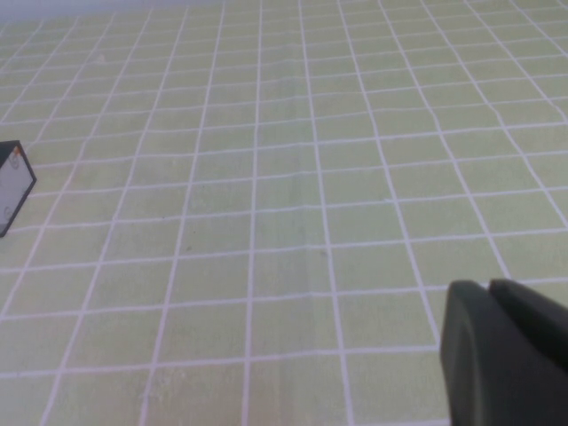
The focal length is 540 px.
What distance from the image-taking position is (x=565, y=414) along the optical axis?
0.068 metres

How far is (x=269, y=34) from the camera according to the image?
2.115 feet

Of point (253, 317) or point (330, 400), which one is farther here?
point (253, 317)

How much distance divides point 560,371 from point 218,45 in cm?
61.0

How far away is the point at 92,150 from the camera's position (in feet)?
1.563

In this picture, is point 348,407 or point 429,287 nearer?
point 348,407

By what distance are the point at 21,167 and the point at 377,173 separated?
10.89 inches

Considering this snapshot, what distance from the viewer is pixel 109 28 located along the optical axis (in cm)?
70.5

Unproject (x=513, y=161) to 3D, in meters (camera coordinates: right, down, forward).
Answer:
(0.174, -0.047, 0.410)

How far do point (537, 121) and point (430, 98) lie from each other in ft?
0.302

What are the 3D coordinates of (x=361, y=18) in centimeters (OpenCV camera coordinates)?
(9.6, -25.1, 65.8)

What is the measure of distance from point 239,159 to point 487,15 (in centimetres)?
38.0

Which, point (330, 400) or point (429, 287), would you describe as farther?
point (429, 287)

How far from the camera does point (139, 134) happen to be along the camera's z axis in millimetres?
491

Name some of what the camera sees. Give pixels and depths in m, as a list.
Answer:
- case [13, 182]: 0.414 m

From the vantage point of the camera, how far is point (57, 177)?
0.448 meters

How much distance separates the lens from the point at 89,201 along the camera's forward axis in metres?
0.418

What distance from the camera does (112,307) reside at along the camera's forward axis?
33.2 centimetres
